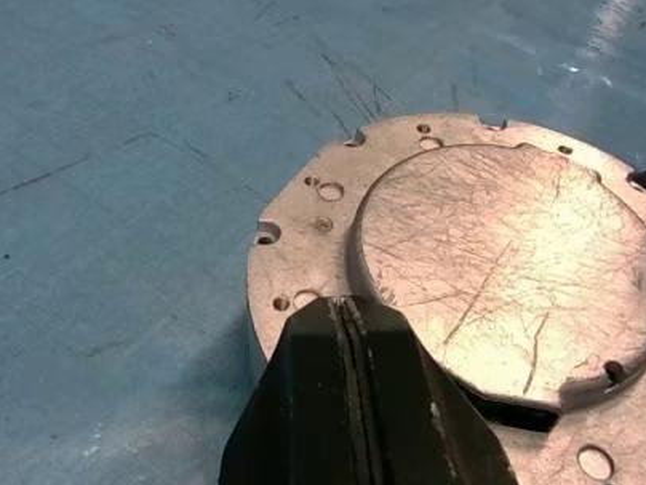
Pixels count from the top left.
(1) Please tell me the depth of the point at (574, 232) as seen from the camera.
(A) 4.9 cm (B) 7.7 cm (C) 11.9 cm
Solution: C
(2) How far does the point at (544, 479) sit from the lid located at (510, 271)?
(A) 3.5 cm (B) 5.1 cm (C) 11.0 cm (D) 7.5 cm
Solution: A
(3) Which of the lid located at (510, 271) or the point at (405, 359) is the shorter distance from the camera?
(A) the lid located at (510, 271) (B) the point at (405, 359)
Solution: B
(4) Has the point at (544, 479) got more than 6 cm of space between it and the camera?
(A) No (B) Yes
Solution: B
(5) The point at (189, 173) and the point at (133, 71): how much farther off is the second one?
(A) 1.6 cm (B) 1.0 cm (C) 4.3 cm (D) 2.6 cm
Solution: D
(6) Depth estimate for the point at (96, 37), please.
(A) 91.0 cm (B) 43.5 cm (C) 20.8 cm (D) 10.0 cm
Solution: C
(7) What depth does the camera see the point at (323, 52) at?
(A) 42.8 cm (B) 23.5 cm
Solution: B
